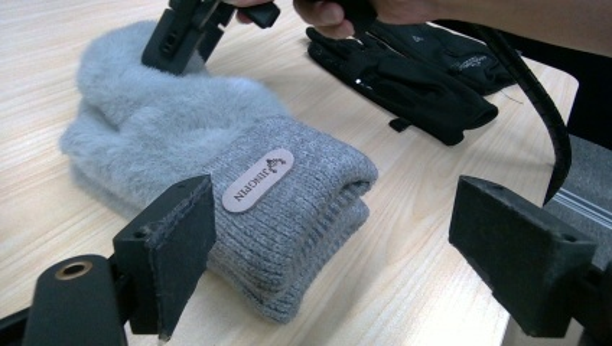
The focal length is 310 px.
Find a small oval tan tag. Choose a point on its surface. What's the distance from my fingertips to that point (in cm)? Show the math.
Where the fingertips would meet: at (332, 193), depth ≈ 11.4 cm
Small oval tan tag: at (266, 172), depth ≈ 14.8 cm
Forward = object depth − fingertip depth = 14.8 − 11.4 = 3.4 cm
Right of the fingertips ≈ -2.8 cm
Down from the fingertips ≈ -0.8 cm
Total distance = √(forward² + right² + down²) = √(3.4² + (-2.8)² + (-0.8)²) = 4.5 cm
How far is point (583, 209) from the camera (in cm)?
106.1
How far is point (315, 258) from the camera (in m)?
0.157
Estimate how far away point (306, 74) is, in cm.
32.3
